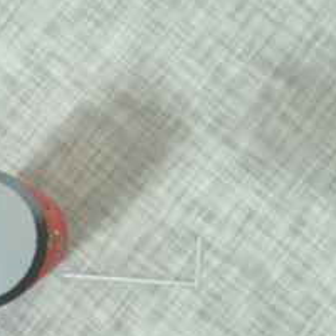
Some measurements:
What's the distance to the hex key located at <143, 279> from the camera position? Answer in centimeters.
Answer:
37.3 cm.
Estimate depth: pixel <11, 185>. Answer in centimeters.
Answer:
24.3 cm.
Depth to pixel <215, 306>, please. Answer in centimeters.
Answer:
37.9 cm.
